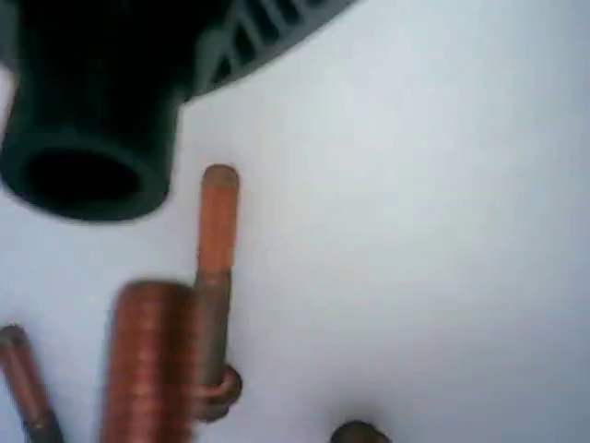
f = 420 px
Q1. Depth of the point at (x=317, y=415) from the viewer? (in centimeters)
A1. 20.0 centimeters.

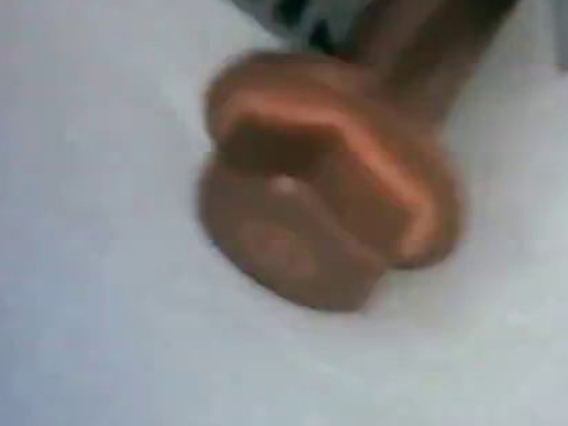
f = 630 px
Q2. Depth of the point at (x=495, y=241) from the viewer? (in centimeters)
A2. 12.4 centimeters.

